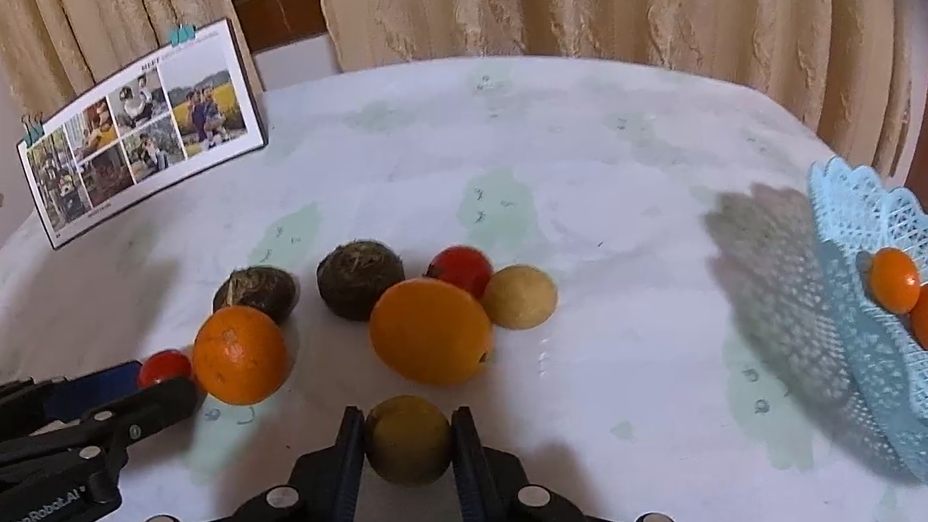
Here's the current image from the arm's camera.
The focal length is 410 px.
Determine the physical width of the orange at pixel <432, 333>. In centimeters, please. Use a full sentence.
For the orange at pixel <432, 333>, the width is 4.0 centimeters.

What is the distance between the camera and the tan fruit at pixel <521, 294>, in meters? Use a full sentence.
The z-distance from the camera to the tan fruit at pixel <521, 294> is 0.145 meters.

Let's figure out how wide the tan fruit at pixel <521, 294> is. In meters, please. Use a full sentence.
To fit around the tan fruit at pixel <521, 294>, the fingers should spread 0.027 meters.

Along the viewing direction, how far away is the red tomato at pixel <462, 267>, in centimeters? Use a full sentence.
The range from the camera to the red tomato at pixel <462, 267> is 15.9 centimeters.

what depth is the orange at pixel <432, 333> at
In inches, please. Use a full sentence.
The orange at pixel <432, 333> lies at roughly 5.1 inches from the camera.

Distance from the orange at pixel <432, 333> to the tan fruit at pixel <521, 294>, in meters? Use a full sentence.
Between the tan fruit at pixel <521, 294> and the orange at pixel <432, 333>, the distance is 0.039 meters.

